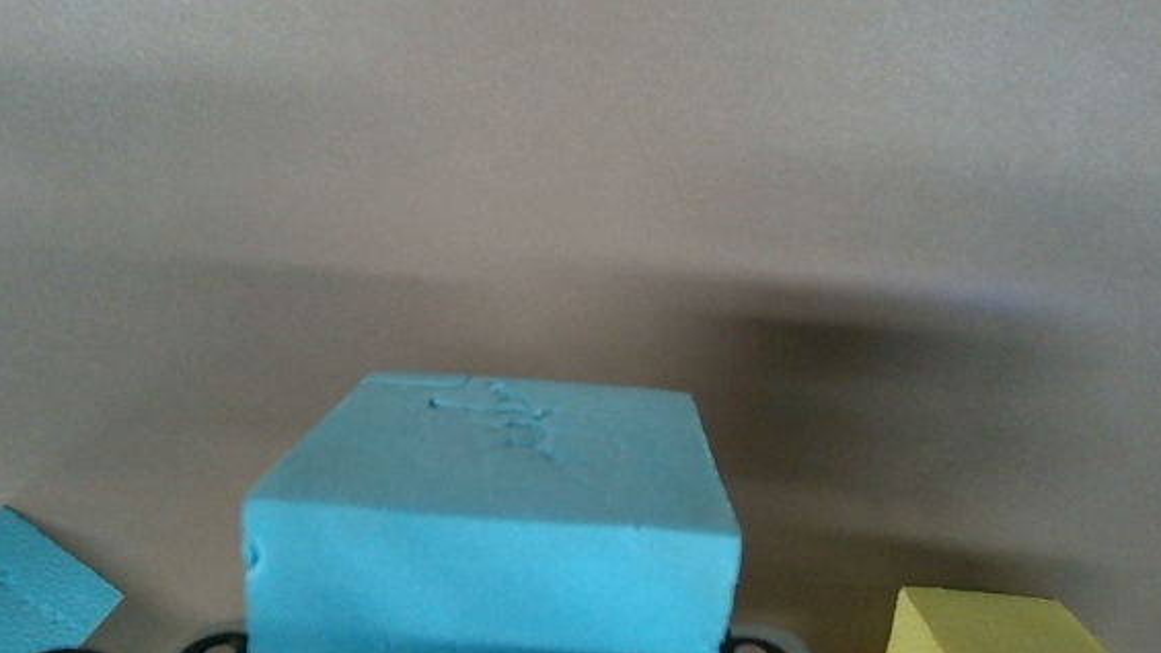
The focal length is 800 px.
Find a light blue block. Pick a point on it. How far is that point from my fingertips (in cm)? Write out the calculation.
Where the fingertips would meet: pixel (511, 603), depth ≈ 16.4 cm
Light blue block: pixel (494, 561), depth ≈ 9.9 cm
Ahead = object depth − fingertip depth = 9.9 − 16.4 = -6.5 cm
Right of the fingertips ≈ 0.2 cm
Down from the fingertips ≈ -3.0 cm
Straight-line distance = √(ahead² + right² + down²) = √((-6.5)² + 0.2² + (-3.0)²) = 7.2 cm
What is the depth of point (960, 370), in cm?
28.5
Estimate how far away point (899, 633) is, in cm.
30.9
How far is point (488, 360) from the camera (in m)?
0.289
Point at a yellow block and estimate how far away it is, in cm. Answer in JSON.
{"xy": [1018, 651], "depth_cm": 27.3}
